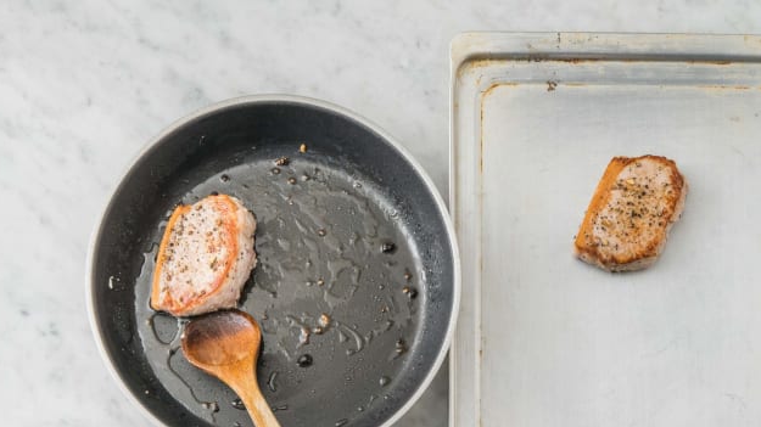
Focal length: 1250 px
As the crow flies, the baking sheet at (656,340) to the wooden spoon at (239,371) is 13 inches.
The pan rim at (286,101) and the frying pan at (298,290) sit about 6 inches from each other.
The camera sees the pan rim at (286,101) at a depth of 39 inches.
